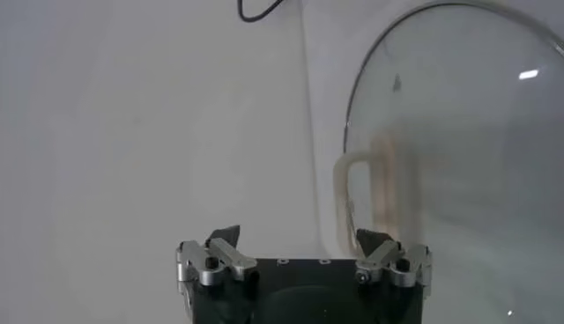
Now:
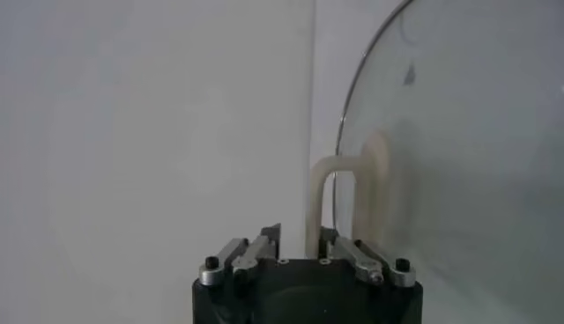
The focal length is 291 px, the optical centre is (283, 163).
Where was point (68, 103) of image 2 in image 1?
[100, 143]
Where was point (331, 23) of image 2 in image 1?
[324, 49]
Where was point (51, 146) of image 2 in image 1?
[87, 183]
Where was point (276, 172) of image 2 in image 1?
[288, 182]
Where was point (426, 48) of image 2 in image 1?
[406, 63]
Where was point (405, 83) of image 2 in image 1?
[394, 89]
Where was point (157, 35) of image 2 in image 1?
[173, 76]
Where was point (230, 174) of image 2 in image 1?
[248, 190]
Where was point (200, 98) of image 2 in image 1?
[215, 125]
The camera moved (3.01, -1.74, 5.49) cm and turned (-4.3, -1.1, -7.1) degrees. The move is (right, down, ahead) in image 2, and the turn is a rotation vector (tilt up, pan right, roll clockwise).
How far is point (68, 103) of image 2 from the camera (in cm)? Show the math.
In image 1: (100, 143)
Lens distortion: small
Corrected for the turn = (100, 143) rotated by (4.3, 1.1, 7.1) degrees = (111, 99)
Shift in x = 111 - 68 = 43 px
Pixels from centre = 111 - 283 = -172 px
Depth = (focal length * move right - pixels from centre * move ahead) / shift = (291 * 3.01 - (-172) * 5.49) / 43 = (875.91 - (-944.28)) / 43 = 1820.19 / 43 = 42.3 cm
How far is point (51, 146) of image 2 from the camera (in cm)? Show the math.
In image 1: (87, 183)
Lens distortion: small
Corrected for the turn = (87, 183) rotated by (4.3, 1.1, 7.1) degrees = (95, 137)
Shift in x = 95 - 51 = 44 px
Pixels from centre = 95 - 283 = -188 px
Depth = (focal length * move right - pixels from centre * move ahead) / shift = (291 * 3.01 - (-188) * 5.49) / 44 = (875.91 - (-1032.12)) / 44 = 1908.03 / 44 = 43.4 cm
